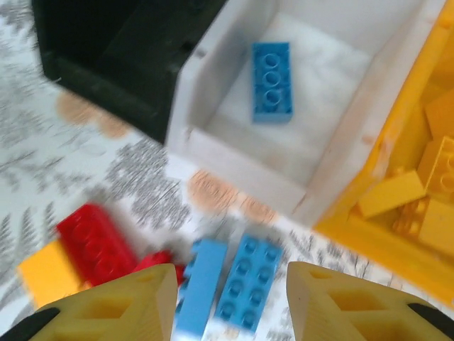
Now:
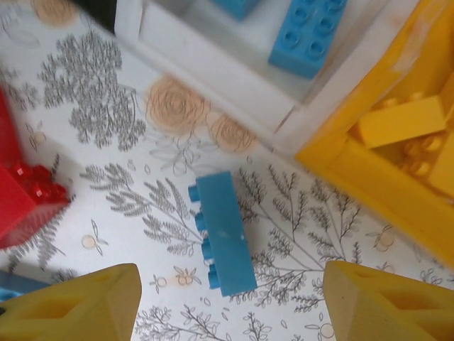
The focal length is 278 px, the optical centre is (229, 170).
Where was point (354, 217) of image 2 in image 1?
[365, 269]
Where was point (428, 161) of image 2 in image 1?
[417, 221]
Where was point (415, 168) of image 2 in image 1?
[408, 226]
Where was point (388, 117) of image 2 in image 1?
[379, 191]
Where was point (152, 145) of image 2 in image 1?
[196, 224]
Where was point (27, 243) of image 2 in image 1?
hidden
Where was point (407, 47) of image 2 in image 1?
[379, 159]
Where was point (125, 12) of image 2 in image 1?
[175, 136]
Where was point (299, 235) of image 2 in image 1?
hidden
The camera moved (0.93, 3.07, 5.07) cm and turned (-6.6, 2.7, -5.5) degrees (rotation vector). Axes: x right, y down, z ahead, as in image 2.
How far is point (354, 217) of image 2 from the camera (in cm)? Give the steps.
In image 1: (365, 269)
Lens distortion: small
Corrected for the turn = (365, 269) rotated by (6.6, -2.7, 5.5) degrees = (337, 244)
Disparity in y = 244 - 217 = 27 px
Pixels from centre = 244 - 170 = 74 px
Depth = (focal length * move down - pixels from centre * move ahead) / disparity = (278 * 3.07 - 74 * 5.07) / 27 = (853.46 - 375.18) / 27 = 478.28 / 27 = 17.7 cm
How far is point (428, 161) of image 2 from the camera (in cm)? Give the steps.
In image 1: (417, 221)
Lens distortion: small
Corrected for the turn = (417, 221) rotated by (6.6, -2.7, 5.5) degrees = (392, 204)
Disparity in y = 204 - 161 = 43 px
Pixels from centre = 204 - 170 = 34 px
Depth = (focal length * move down - pixels from centre * move ahead) / disparity = (278 * 3.07 - 34 * 5.07) / 43 = (853.46 - 172.38) / 43 = 681.08 / 43 = 15.8 cm
